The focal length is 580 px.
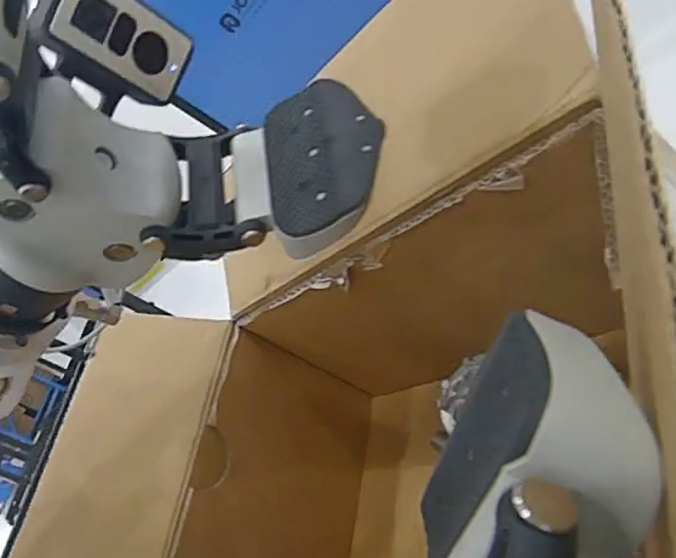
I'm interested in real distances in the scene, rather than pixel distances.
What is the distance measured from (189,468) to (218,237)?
25.8cm

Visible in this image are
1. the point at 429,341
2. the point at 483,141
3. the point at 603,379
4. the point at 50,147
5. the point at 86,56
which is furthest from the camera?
the point at 429,341

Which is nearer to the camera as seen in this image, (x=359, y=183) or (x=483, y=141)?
(x=359, y=183)

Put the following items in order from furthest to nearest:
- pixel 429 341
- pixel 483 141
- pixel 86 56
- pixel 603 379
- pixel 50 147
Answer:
pixel 429 341
pixel 483 141
pixel 86 56
pixel 50 147
pixel 603 379

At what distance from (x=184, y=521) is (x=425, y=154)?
0.277 meters

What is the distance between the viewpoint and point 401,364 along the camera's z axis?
0.468m

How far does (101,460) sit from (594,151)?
0.364 meters

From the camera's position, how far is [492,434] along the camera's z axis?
0.091m

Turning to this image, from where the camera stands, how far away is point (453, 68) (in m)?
0.317

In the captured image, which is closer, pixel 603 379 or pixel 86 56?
pixel 603 379

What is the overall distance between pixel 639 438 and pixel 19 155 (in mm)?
150

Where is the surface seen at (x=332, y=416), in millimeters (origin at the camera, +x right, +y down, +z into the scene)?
(-8, 120, 481)

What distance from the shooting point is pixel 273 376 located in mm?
459

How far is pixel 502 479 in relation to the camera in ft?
0.271

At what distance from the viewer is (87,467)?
39.6cm

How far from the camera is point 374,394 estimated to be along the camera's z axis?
0.513 m

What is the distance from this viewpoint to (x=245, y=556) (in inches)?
15.39

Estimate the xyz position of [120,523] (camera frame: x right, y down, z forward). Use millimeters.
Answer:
(-150, 175, 376)

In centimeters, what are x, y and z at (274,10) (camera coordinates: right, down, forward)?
(-26.3, -104.4, 233.9)

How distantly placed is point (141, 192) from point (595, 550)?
0.155m

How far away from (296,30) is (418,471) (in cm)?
227.5

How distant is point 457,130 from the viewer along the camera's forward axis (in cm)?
31.3

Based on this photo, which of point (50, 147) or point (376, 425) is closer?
point (50, 147)
